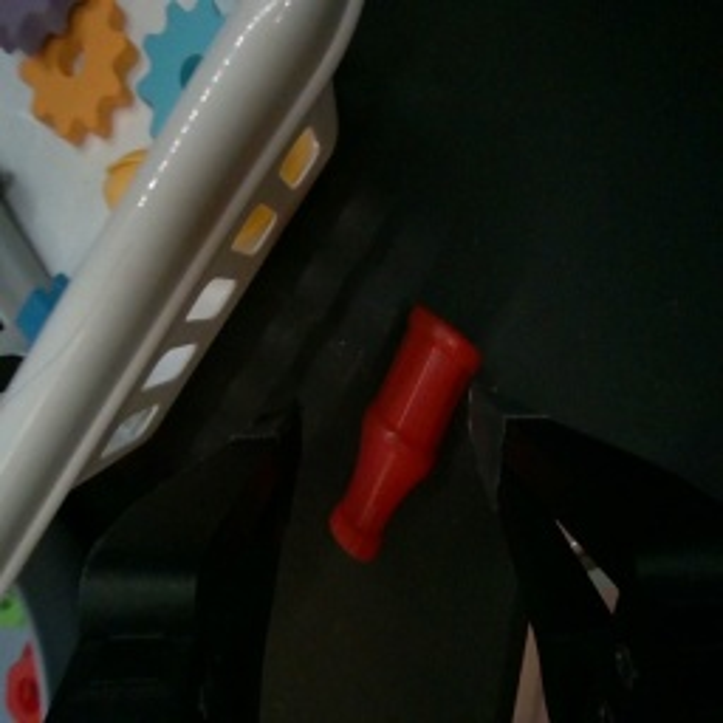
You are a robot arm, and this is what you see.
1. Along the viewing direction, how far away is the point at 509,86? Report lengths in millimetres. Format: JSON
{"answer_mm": 150}
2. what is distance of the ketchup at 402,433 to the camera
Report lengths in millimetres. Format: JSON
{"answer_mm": 140}
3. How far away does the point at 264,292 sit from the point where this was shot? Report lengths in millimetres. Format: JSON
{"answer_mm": 164}
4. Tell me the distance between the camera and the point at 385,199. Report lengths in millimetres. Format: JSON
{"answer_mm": 157}
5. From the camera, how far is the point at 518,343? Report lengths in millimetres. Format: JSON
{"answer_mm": 153}
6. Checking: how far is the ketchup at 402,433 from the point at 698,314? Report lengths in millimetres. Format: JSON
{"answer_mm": 103}
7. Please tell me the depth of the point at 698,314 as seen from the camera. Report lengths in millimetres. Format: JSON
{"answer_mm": 145}
